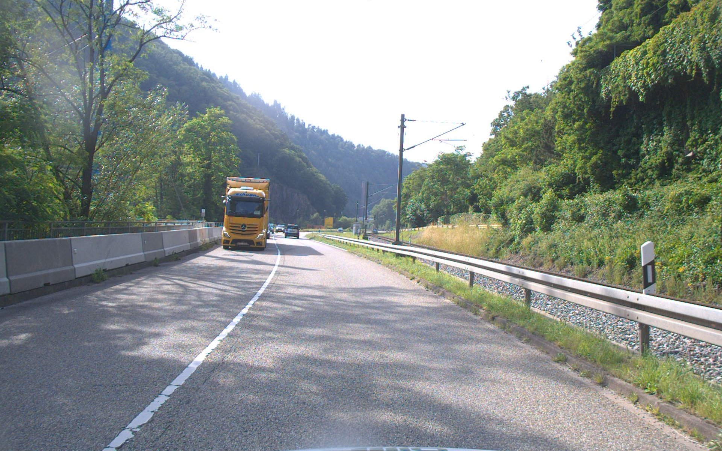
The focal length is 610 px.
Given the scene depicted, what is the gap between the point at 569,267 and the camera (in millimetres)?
23861

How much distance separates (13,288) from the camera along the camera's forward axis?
11.1 m

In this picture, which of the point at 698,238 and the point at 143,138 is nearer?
the point at 698,238

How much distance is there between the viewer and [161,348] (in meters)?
7.52

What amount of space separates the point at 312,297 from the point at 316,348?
5.50 m

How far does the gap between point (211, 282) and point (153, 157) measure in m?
12.0

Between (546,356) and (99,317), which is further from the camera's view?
(99,317)

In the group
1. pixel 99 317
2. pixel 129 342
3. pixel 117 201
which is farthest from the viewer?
pixel 117 201

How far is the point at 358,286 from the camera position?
52.2ft

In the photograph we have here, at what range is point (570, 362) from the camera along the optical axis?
7006mm

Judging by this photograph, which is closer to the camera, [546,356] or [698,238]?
[546,356]

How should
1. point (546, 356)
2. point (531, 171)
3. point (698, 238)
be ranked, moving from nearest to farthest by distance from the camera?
point (546, 356)
point (698, 238)
point (531, 171)

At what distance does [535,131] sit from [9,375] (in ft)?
166

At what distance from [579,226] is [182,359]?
2160cm

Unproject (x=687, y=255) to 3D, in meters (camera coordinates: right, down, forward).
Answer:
(8.77, 0.87, 16.59)

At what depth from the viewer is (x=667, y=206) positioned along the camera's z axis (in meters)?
18.8

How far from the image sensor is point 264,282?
53.0 feet

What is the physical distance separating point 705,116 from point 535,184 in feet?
56.3

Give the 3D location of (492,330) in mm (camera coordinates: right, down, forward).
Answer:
(1904, 1576, 9227)

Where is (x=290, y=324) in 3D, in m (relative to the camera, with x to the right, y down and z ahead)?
(-1.21, 1.54, 9.60)

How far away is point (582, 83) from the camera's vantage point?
31.6 m

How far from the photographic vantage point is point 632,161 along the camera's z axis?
99.4 ft

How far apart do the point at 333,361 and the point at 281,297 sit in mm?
6330
